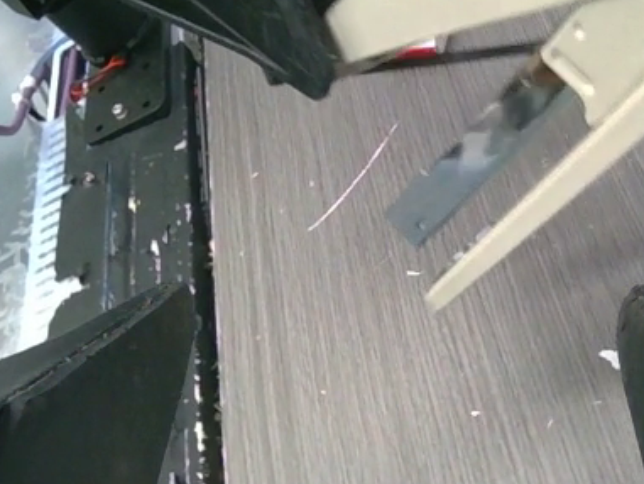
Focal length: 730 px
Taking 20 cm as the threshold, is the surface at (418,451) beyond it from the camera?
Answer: Yes.
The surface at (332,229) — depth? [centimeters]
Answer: 40.2
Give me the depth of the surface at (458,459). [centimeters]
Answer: 30.9
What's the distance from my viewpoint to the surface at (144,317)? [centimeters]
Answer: 12.9
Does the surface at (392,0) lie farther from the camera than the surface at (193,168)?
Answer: No.
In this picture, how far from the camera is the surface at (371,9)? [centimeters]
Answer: 18.5
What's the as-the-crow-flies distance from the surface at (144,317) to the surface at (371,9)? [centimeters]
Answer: 10.1
